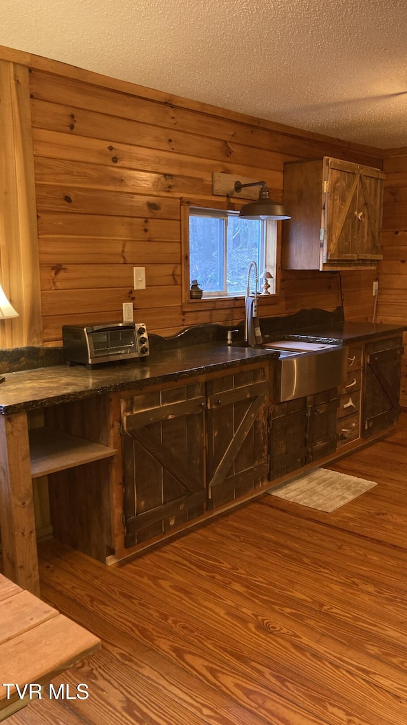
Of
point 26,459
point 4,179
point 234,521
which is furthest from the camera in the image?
point 234,521

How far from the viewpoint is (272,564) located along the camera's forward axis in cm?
259

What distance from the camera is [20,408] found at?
80.6 inches

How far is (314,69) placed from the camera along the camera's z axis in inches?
112

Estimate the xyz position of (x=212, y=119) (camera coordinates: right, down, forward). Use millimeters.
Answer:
(53, -1491, 3486)

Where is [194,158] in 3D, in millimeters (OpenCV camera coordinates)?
(-55, -1220, 3408)

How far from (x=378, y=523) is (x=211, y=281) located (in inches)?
71.1

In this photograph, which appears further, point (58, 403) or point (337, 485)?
point (337, 485)

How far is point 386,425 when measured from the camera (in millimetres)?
4438

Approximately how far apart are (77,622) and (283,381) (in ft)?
5.54

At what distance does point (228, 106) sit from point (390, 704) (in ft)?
10.4

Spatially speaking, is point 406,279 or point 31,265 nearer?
point 31,265

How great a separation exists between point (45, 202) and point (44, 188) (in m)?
0.07

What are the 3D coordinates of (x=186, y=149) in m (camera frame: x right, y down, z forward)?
(-0.10, -1.25, 3.35)

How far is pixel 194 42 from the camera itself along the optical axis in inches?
97.9

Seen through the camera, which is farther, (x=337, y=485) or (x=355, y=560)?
(x=337, y=485)

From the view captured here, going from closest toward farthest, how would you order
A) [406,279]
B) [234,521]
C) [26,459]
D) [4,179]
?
[26,459], [4,179], [234,521], [406,279]

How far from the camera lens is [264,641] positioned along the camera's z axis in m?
2.07

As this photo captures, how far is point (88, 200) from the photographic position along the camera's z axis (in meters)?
2.88

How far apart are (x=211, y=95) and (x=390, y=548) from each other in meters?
2.62

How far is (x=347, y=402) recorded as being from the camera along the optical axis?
397 centimetres

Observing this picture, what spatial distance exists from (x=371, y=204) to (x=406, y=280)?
114cm

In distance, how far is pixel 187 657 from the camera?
1.99m
